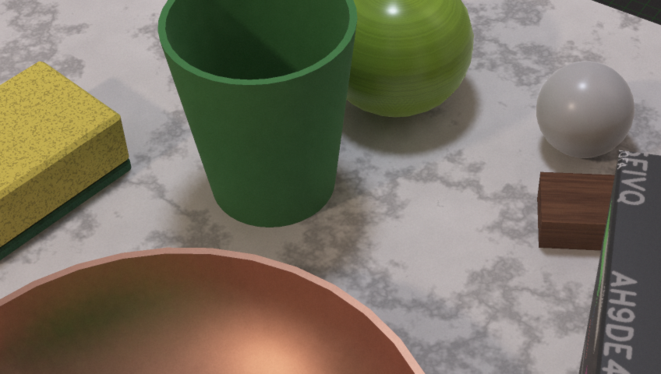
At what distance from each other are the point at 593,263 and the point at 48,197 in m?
0.232

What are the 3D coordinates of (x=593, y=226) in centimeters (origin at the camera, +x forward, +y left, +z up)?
(51.2, -10.8, -1.6)

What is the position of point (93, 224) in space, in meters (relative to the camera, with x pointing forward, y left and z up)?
(0.543, 0.104, -0.016)

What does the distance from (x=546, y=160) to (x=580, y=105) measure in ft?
0.127

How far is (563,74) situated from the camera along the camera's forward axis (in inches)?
21.30

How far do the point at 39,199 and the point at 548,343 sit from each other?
22.0 centimetres

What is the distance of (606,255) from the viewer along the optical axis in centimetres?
26.5

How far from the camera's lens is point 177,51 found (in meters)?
0.506

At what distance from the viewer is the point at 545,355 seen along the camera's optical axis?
48.6 centimetres

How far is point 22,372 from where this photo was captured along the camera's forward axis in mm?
460

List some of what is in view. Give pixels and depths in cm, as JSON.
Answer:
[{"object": "ball", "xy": [585, 109], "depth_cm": 53.1}]

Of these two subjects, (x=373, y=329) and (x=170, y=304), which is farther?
(x=170, y=304)

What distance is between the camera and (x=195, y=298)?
18.66 inches

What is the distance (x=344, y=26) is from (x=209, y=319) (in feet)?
0.425

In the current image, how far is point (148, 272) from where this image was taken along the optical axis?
1.546 feet

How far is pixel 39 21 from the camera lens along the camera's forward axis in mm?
645

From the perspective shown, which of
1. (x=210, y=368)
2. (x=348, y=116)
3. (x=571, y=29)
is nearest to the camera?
(x=210, y=368)

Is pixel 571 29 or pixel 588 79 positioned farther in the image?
pixel 571 29
